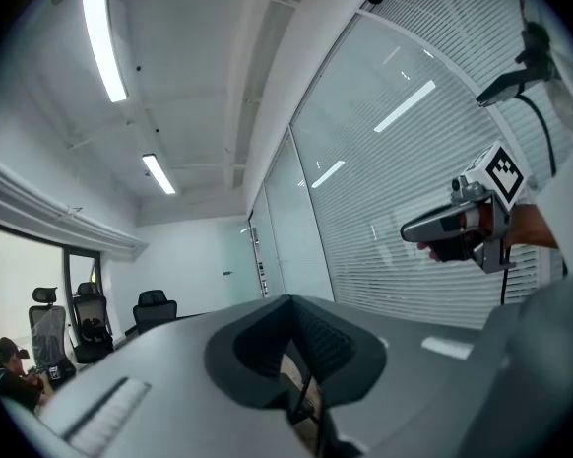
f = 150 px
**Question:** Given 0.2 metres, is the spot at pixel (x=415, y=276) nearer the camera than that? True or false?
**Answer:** False

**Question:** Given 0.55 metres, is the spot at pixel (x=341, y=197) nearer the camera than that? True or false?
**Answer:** False

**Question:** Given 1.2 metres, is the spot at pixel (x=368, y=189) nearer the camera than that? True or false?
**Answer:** True

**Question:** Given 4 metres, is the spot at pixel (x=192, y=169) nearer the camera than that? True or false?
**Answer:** True

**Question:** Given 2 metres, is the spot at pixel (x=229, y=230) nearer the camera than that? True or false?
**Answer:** False

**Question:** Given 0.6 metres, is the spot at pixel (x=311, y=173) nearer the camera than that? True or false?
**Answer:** False

